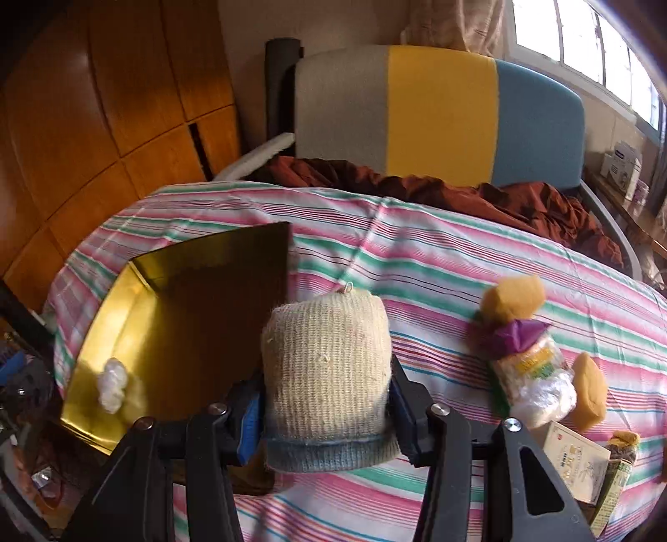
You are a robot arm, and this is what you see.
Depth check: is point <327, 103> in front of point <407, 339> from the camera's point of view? no
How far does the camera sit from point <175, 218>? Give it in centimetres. ~48.2 cm
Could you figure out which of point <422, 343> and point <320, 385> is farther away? point <422, 343>
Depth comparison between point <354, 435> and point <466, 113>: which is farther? point <466, 113>
